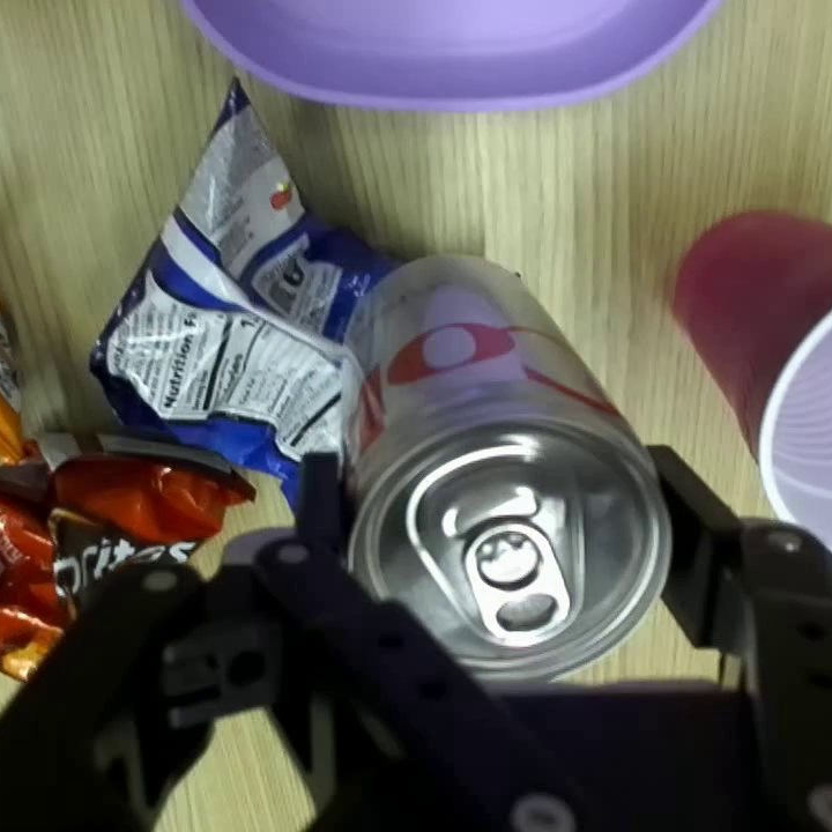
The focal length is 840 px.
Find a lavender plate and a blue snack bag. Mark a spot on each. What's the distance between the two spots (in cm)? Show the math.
Lavender plate: pixel (357, 53), depth ≈ 28.5 cm
Blue snack bag: pixel (218, 362), depth ≈ 28.2 cm
Difference in the image plane ≈ 11.4 cm
Depth difference = 28.5 − 28.2 = 0.3 cm
Total distance = √(difference in the image plane² + depth difference²) = √(11.4² + 0.3²) = 11.4 cm
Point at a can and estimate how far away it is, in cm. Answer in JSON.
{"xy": [512, 512], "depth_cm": 14.6}
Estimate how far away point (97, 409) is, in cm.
35.1
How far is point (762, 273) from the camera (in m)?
0.26
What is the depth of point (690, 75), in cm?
29.3
